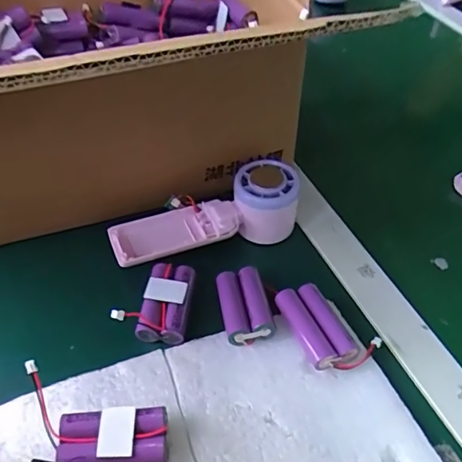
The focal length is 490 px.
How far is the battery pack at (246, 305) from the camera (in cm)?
38.1
